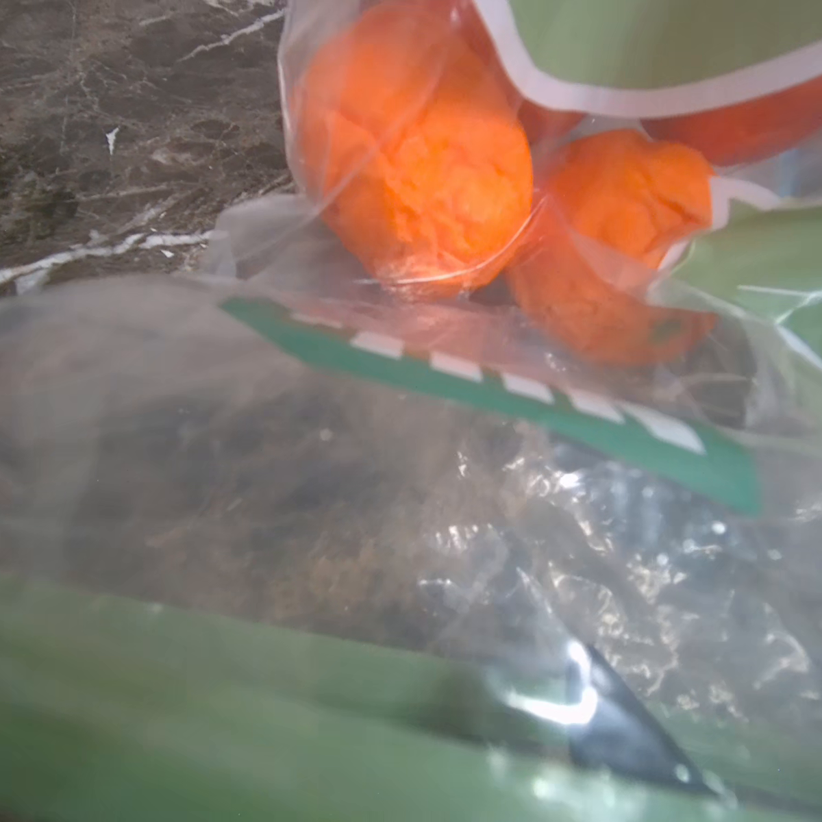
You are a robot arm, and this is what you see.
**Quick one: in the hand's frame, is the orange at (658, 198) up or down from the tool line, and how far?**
up: 0.080 m

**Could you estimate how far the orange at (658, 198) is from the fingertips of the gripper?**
roughly 0.119 m

